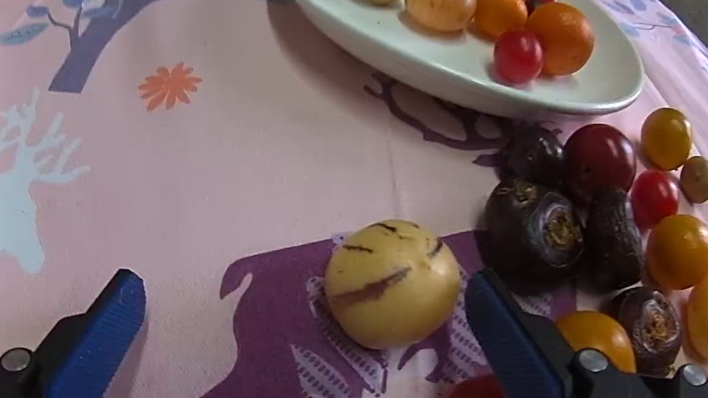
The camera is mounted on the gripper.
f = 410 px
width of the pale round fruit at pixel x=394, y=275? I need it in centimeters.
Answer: Approximately 4.0 centimeters.
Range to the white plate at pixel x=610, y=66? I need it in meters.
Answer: Its depth is about 0.218 meters.
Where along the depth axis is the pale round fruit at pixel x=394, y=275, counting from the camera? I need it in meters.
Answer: About 0.108 meters.
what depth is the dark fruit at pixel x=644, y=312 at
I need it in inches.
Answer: Looks like 4.2 inches.
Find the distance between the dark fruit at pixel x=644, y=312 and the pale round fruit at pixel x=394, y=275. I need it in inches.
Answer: 4.1 inches
